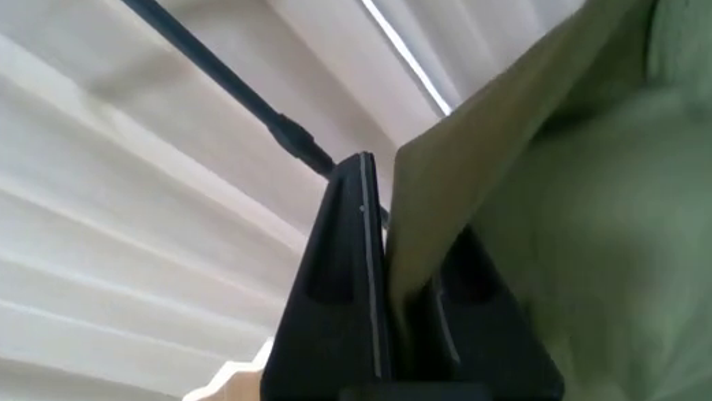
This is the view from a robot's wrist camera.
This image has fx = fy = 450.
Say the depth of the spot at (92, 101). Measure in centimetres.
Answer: 61.7 cm
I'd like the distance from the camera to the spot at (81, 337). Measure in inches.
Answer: 40.9 in
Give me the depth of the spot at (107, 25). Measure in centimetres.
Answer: 55.0 cm
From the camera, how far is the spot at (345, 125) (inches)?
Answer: 31.9 in
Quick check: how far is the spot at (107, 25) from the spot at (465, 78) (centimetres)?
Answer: 55.6 cm
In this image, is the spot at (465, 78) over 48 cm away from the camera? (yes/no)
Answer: Yes
